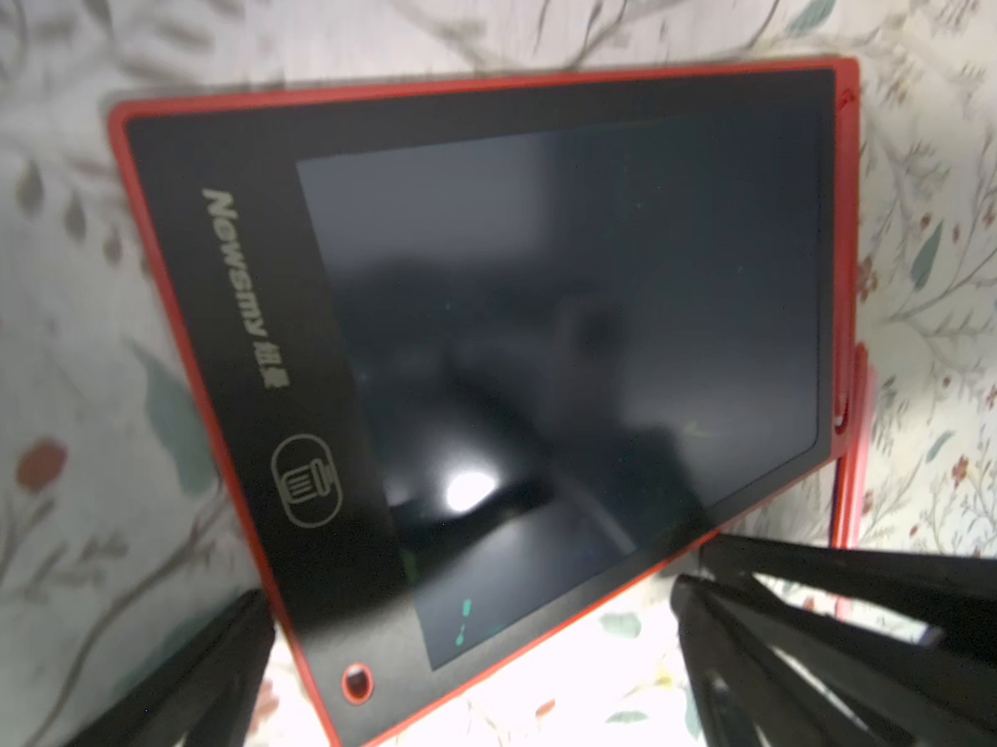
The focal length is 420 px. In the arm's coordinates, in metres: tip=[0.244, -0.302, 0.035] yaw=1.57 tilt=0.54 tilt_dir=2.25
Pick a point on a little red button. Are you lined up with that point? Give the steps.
Little red button: pixel (356, 682)
Spot straight below the gripper: (450, 575)
Offset right in the picture ≈ -0.025 m
Offset up in the picture ≈ -0.020 m
Picture right, in the arm's axes = (cos(yaw), sin(yaw)) = (cos(1.57), sin(1.57)) = (0.001, 1.000)
Picture up, in the arm's axes = (-sin(yaw), cos(yaw)) = (-1.000, 0.001)
Move = offset right × picture right + offset up × picture up = -0.025 × (0.001, 1.000) + (-0.020) × (-1.000, 0.001) = (0.020, -0.025) m
New position = tip + move = (0.244, -0.302) + (0.020, -0.025) = (0.264, -0.327) m
Length of the move = √(0.020² + (-0.025)²) = 0.032 m
Lined up (within 0.02 m)? 0.032 ≥ 0.02, so no
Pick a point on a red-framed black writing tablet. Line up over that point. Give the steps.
Red-framed black writing tablet: pixel (554, 291)
Spot straight below the gripper: (450, 575)
Offset right in the picture ≈ 0.030 m
Offset up in the picture ≈ 0.067 m
Picture right, in the arm's axes = (cos(yaw), sin(yaw)) = (cos(1.57), sin(1.57)) = (0.001, 1.000)
Picture up, in the arm's axes = (-sin(yaw), cos(yaw)) = (-1.000, 0.001)
Move = offset right × picture right + offset up × picture up = 0.030 × (0.001, 1.000) + 0.067 × (-1.000, 0.001) = (-0.067, 0.030) m
New position = tip + move = (0.244, -0.302) + (-0.067, 0.030) = (0.177, -0.272) m
Length of the move = √((-0.067)² + 0.030²) = 0.073 m
Lined up to begin with (within 0.02 m)? 0.073 ≥ 0.02, so no
